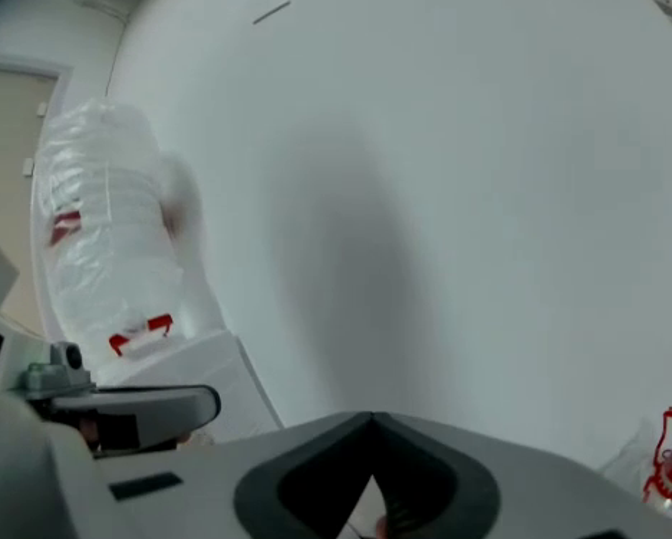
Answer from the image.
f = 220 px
depth separation the spot at 424,245 to the spot at 263,258 - 90 mm
further back: the spot at 328,384 or the spot at 533,239 - The spot at 328,384
the spot at 533,239 / the spot at 424,245 distance - 143 mm
the spot at 359,275 depth value - 293 mm
sensor-to-spot at 273,301 distance - 350 mm
lens-to-spot at 277,420 distance - 379 mm
Euclidean the spot at 277,420–the spot at 328,384 - 167 mm
